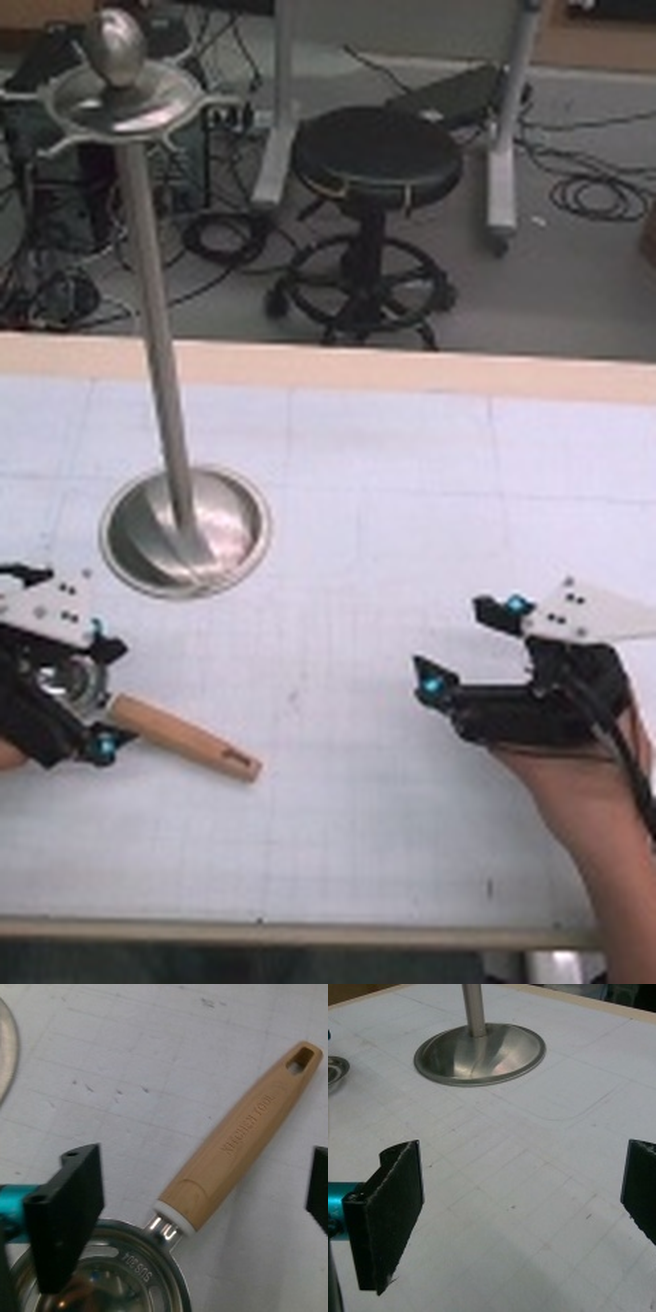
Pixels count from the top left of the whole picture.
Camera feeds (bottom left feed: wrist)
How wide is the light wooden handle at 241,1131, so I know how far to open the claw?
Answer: 2.2 cm
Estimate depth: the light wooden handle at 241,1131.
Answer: 13.1 cm
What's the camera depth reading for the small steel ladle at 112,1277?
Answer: 11.7 cm
